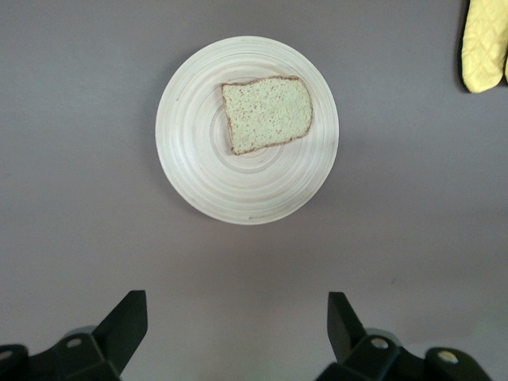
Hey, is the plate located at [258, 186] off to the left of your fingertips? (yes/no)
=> no
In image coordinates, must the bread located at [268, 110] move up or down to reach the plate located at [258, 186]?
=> down
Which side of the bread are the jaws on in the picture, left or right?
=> left
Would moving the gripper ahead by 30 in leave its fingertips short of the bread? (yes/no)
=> no
